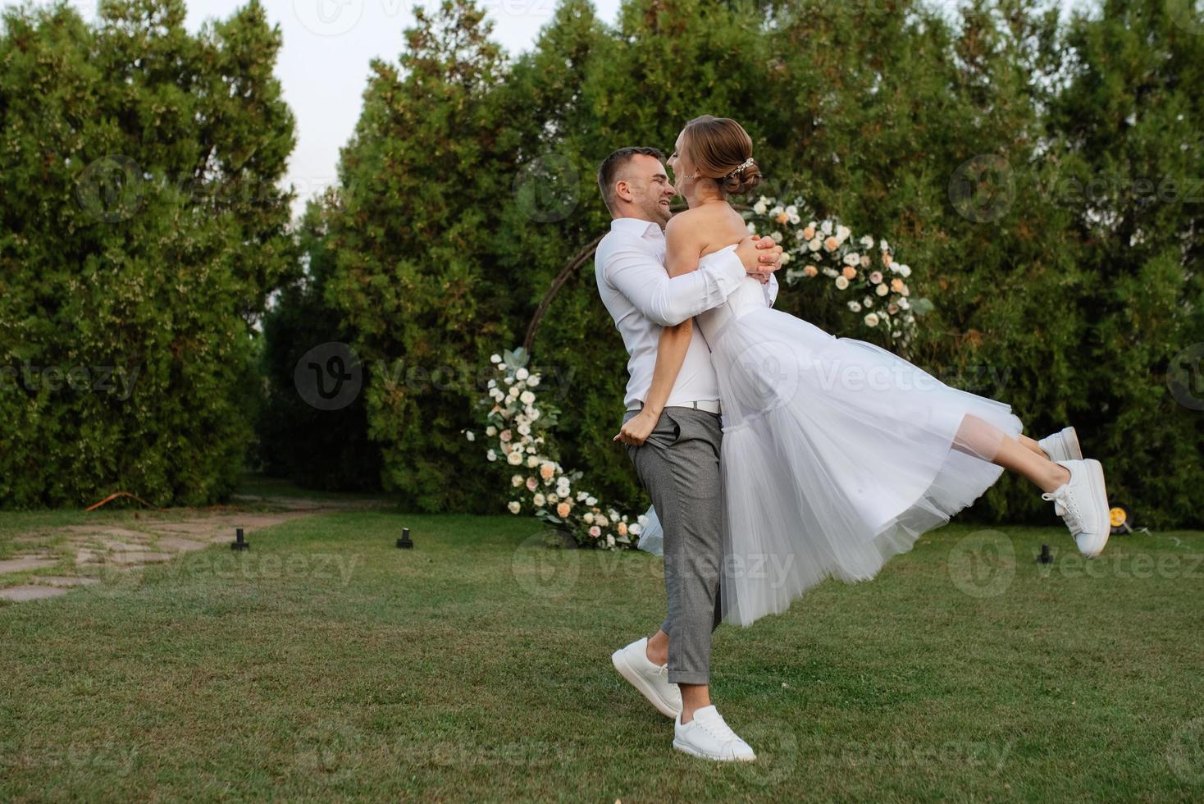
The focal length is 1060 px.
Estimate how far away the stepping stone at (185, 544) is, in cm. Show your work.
Endpoints: (158, 541), (204, 547)
Physical size ≈ 32.5 cm
Apparent size = √((204 − 158)² + (547 − 541)²) = 46 px
Distance from the camera = focal length × physical size / apparent size = 1060 × 32.5 / 46 = 748.9 cm
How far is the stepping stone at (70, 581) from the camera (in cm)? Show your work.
Endpoints: (34, 581), (99, 582)
Physical size ≈ 34.0 cm
Apparent size = √((99 − 34)² + (582 − 581)²) = 65 px
Distance from the camera = focal length × physical size / apparent size = 1060 × 34.0 / 65 = 554.5 cm
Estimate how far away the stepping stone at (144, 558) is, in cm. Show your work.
Endpoints: (111, 558), (170, 558)
Physical size ≈ 36.3 cm
Apparent size = 170 − 111 = 59 px
Distance from the camera = focal length × physical size / apparent size = 1060 × 36.3 / 59 = 652.2 cm
